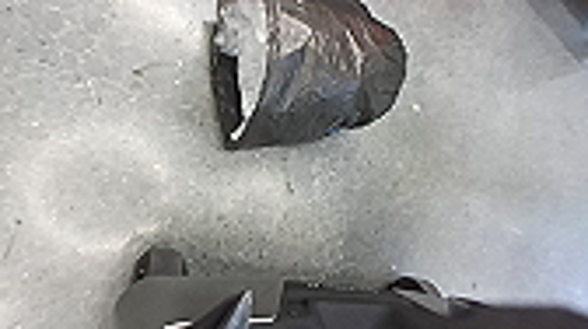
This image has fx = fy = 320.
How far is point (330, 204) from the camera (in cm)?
74.8
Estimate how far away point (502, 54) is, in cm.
107.3
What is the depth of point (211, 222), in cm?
62.5
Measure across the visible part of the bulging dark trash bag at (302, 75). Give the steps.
True size: about 35.5 cm
Edges: (215, 75), (404, 75)
Size in the image = 404 - 215 = 189 px
